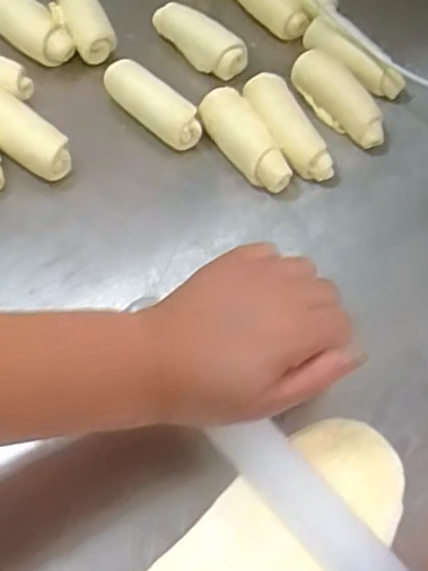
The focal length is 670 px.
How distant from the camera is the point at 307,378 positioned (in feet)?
1.117

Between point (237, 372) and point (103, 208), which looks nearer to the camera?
point (237, 372)

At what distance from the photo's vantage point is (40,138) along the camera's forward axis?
468 millimetres

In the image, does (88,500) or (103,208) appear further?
(103,208)

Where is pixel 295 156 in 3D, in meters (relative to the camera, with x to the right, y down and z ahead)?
(0.060, -0.095, 0.493)

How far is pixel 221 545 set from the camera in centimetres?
35.9

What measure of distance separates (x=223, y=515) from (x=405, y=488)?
106 millimetres

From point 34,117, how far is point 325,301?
26.5 centimetres

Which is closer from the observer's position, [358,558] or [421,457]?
[358,558]

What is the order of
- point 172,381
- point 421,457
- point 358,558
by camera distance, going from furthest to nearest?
point 421,457 → point 358,558 → point 172,381

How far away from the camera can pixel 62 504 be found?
0.369 m

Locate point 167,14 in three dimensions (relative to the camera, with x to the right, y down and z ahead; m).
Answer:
(-0.040, -0.234, 0.569)

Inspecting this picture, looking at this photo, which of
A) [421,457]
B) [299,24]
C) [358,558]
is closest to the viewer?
[358,558]

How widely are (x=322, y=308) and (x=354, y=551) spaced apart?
12.8 centimetres

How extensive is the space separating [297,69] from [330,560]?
37.3 cm

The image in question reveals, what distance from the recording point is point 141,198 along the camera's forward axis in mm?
500

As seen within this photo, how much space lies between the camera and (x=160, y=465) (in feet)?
1.252

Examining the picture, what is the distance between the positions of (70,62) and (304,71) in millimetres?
198

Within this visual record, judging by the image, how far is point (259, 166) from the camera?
0.481 metres

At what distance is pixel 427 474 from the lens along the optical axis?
39.4 cm

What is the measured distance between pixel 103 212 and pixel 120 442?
17.7 centimetres

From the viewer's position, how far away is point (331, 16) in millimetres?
562

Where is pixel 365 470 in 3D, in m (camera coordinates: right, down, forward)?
(0.084, 0.103, 0.380)
